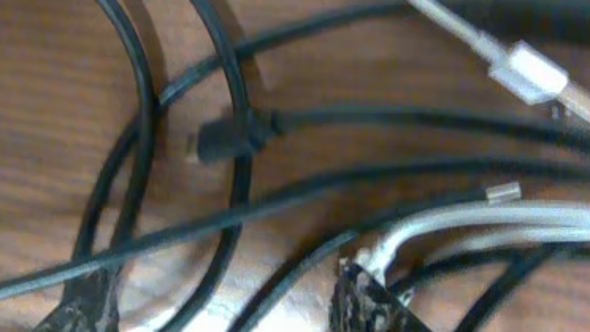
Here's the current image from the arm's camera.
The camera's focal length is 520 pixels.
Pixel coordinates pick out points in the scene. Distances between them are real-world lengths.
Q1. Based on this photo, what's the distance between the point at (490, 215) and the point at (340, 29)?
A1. 0.061 meters.

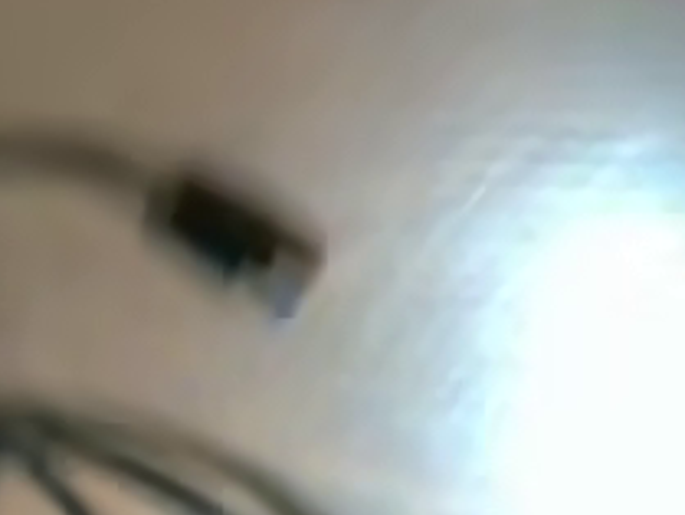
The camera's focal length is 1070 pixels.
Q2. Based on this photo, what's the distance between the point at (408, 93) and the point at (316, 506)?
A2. 0.114 meters.

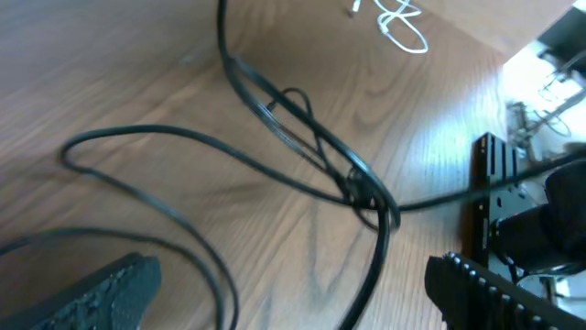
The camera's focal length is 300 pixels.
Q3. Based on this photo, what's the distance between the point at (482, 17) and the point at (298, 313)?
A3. 0.751 meters.

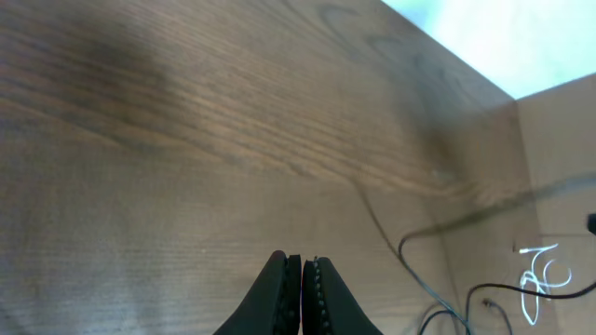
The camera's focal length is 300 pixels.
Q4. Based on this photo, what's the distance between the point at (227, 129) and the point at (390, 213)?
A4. 0.267 meters.

